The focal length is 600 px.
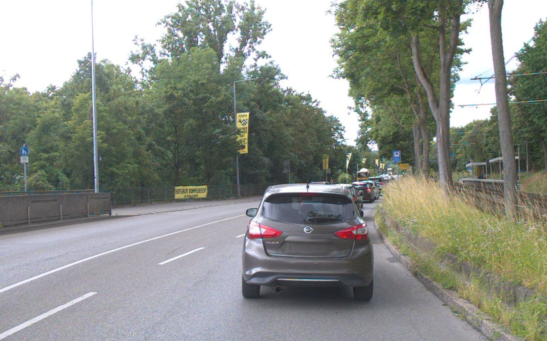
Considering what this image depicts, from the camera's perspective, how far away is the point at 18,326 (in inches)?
250

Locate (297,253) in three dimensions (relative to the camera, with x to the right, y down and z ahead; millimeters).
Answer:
(301, 1005, 7594)

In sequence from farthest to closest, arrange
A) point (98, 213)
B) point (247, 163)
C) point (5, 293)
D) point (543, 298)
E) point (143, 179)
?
point (247, 163) > point (143, 179) > point (98, 213) > point (5, 293) > point (543, 298)

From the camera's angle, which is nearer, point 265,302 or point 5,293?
point 265,302

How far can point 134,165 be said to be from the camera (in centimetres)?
4174

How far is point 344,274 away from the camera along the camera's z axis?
294 inches

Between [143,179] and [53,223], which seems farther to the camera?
[143,179]

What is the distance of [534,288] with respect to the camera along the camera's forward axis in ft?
21.7

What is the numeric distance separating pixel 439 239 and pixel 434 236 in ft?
1.20

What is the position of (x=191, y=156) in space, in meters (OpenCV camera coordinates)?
(-7.05, -1.13, 51.83)

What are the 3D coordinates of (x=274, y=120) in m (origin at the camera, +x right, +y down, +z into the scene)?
(0.12, -5.45, 68.93)

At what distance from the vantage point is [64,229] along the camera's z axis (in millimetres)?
19590

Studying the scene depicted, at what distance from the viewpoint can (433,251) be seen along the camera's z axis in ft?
35.5

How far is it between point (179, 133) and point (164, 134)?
1299 mm

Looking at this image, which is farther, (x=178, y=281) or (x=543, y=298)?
(x=178, y=281)

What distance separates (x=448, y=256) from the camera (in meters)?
10.0

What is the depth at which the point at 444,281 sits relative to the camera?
8412 millimetres

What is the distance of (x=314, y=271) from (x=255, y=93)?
55658 mm

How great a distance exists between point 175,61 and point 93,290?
53589 mm

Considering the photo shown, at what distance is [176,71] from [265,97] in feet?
48.5

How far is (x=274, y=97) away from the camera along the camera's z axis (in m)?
74.8

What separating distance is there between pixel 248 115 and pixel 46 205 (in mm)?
36105

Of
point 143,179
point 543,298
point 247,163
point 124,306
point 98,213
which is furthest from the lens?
point 247,163
